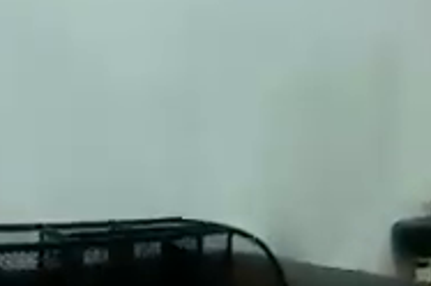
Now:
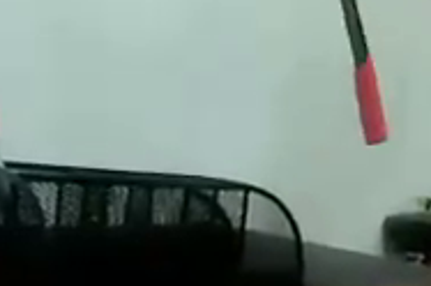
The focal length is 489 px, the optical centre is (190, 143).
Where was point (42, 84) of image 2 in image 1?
[25, 125]
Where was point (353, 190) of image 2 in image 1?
[356, 198]
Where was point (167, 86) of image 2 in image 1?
[153, 116]
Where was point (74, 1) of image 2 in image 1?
[52, 38]
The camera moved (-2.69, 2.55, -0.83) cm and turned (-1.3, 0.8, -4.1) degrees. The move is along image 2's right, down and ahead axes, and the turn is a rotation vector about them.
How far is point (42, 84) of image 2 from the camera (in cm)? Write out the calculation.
In image 1: (25, 125)
Lens distortion: too large to triangulate
Depth ≈ 63.1 cm
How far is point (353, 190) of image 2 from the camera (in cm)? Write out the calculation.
In image 1: (356, 198)
Lens distortion: too large to triangulate
Depth ≈ 120.0 cm
